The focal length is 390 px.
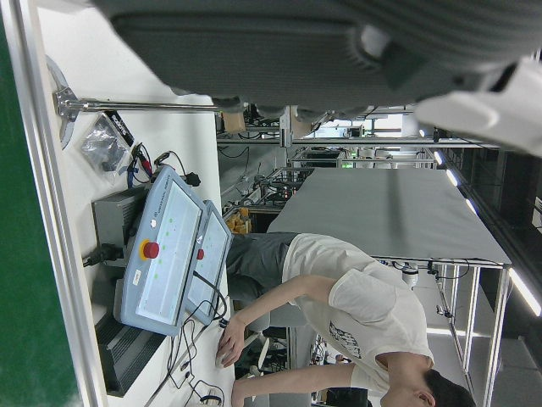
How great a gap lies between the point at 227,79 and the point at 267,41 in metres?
0.02

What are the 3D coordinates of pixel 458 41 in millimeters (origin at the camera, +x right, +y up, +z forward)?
(32, 28, 67)

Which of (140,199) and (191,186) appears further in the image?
(191,186)

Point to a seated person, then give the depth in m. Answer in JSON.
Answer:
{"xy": [340, 306], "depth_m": 1.161}

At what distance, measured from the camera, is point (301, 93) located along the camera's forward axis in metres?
0.10

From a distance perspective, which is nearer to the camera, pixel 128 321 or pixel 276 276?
pixel 128 321

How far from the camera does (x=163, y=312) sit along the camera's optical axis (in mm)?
768

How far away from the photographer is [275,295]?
1.21m

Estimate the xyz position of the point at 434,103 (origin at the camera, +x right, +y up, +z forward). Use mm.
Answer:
(38, 23, 92)

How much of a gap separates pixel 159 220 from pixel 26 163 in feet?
1.69

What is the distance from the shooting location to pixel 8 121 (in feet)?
0.79

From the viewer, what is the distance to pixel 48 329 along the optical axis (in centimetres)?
25.6

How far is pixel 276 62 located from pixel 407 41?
2.7cm

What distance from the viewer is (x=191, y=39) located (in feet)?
0.27

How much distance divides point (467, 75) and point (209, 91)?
0.194 feet

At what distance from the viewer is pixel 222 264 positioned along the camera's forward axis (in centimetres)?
113.4

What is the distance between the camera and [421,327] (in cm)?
114.9

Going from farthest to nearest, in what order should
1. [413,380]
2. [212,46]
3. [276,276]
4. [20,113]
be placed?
[276,276] > [413,380] > [20,113] > [212,46]
